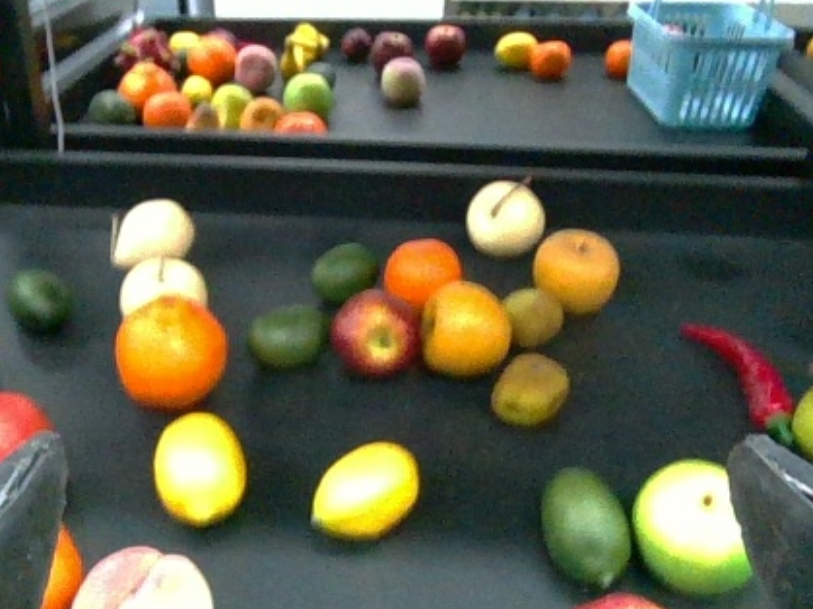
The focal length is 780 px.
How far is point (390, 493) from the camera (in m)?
0.563
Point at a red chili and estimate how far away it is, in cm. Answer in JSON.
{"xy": [747, 371], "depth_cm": 71.0}
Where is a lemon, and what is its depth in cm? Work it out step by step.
Pixel: (367, 487)
Edges: (326, 534), (409, 450)
Size in pixels = √((409 - 326)² + (534 - 450)²) = 118 px
Physical size ≈ 8.9 cm
Depth = focal length × physical size / size in pixels = 780 × 8.9 / 118 = 58.8 cm
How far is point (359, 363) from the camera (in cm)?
72.1
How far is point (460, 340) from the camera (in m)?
0.711
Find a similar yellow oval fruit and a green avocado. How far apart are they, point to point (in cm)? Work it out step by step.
Similar yellow oval fruit: pixel (200, 466), depth ≈ 57.4 cm
Green avocado: pixel (586, 524), depth ≈ 52.8 cm
Offset in the image plane ≈ 27.4 cm
Depth offset = 57.4 - 52.8 = 4.6 cm
Distance = √(offset in the image plane² + depth offset²) = √(27.4² + 4.6²) = 27.8 cm
